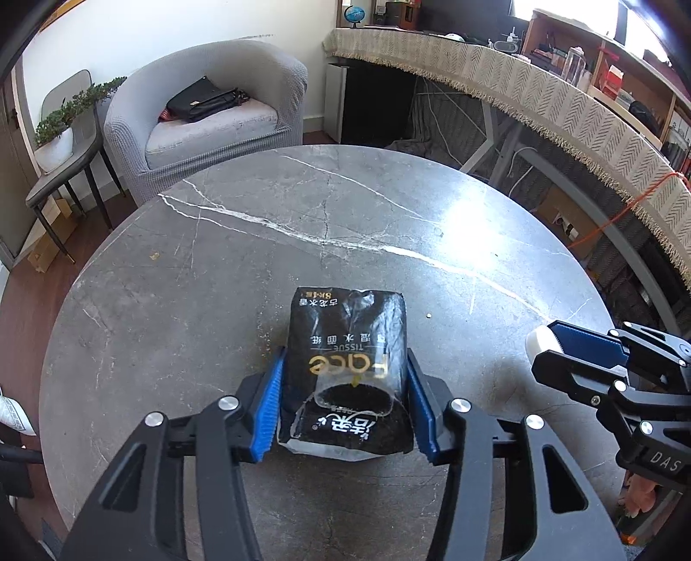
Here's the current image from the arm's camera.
Compute the depth of pixel [501, 156] in camera coordinates. I need it in inches.
Answer: About 33.8in.
What is the depth value of pixel [304, 380] in inches?
Answer: About 3.8in.
Tell me if pixel [219, 175] is farther away than pixel [442, 395]. Return a boolean.
Answer: True
For this image, determine the depth of pixel [331, 226]. I need it in inches.
Answer: About 7.3in.
Could you estimate how far pixel [324, 506] is from the camera in inches?
Answer: About 3.4in.
